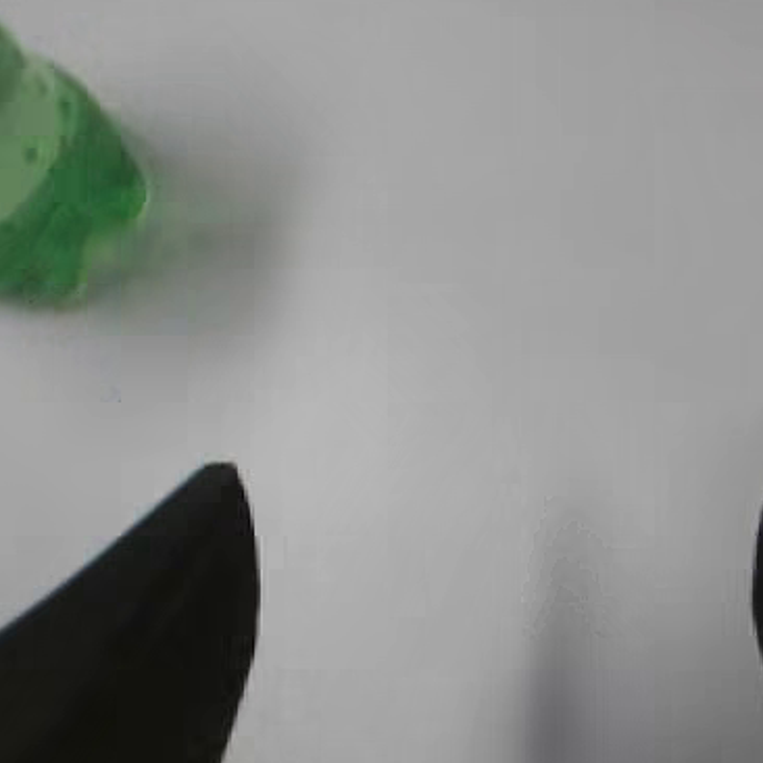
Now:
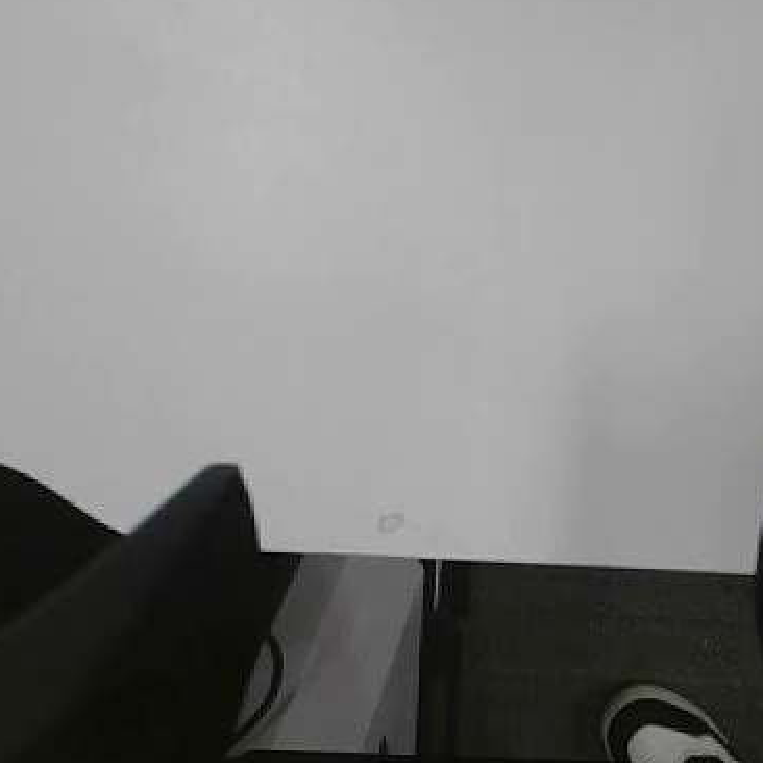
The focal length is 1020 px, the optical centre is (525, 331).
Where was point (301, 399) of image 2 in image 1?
out of view
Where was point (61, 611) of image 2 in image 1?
on the gripper
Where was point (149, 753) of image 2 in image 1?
on the gripper
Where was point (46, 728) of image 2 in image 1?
on the gripper
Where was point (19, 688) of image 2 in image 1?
on the gripper
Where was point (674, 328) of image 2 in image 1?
out of view
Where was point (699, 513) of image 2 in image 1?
out of view
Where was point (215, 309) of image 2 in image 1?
out of view
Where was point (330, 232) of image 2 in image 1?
out of view
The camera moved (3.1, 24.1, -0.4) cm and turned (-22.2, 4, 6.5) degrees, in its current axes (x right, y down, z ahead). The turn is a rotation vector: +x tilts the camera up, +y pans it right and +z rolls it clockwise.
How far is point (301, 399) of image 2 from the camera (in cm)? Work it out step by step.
Same point in image 1: out of view, so can't triangulate
Depth by eye ≈ 28.8 cm
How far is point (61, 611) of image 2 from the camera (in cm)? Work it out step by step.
Same point in image 1: it moves with the camera, so can't triangulate
Depth by eye ≈ 8.5 cm
